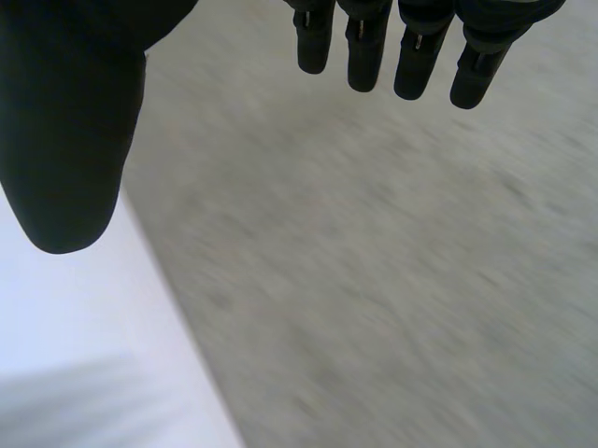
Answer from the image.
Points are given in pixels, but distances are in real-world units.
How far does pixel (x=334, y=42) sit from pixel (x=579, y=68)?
413 millimetres

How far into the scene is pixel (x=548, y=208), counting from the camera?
558 millimetres

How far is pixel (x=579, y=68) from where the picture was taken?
599 millimetres

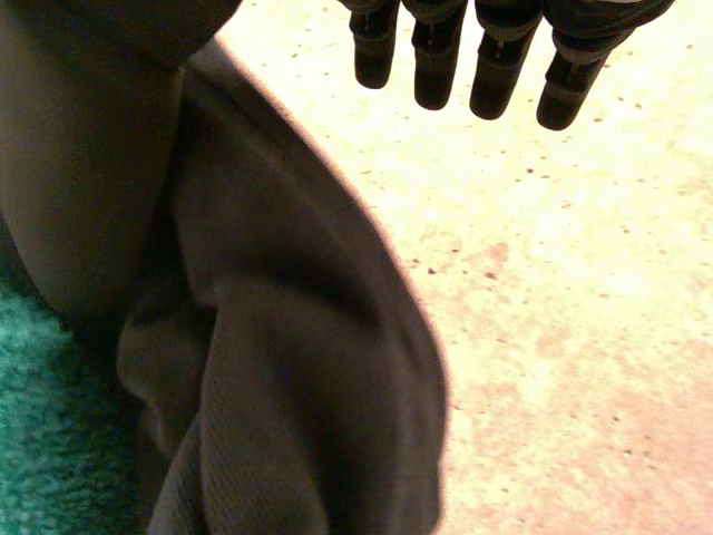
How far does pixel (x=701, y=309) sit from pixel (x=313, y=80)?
565 millimetres

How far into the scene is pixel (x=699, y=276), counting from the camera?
530 millimetres

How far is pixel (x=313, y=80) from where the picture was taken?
587 millimetres

